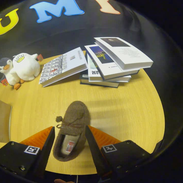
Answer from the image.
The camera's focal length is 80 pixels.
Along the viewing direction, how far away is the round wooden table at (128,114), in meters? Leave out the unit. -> 0.296
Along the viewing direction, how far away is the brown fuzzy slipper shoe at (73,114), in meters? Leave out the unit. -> 0.242
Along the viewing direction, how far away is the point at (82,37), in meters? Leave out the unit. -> 0.500
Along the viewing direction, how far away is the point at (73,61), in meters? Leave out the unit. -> 0.330
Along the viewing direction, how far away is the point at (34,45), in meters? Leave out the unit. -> 0.442
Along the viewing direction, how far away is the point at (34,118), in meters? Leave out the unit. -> 0.279
